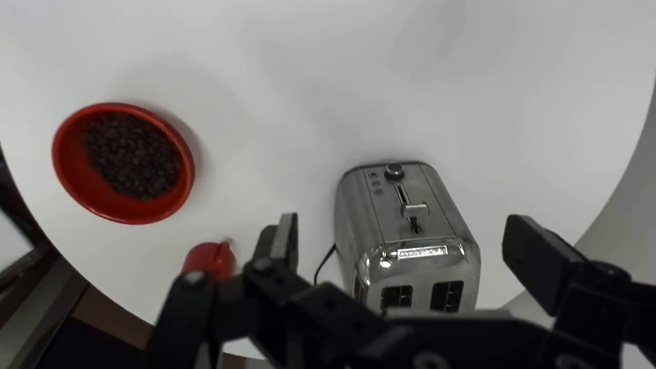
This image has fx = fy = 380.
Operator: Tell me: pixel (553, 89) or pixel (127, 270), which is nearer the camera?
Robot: pixel (553, 89)
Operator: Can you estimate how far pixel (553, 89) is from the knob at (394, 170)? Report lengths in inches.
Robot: 9.7 inches
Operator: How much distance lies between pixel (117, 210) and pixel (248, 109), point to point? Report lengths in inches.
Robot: 8.8 inches
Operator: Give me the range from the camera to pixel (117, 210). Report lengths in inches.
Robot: 20.1 inches
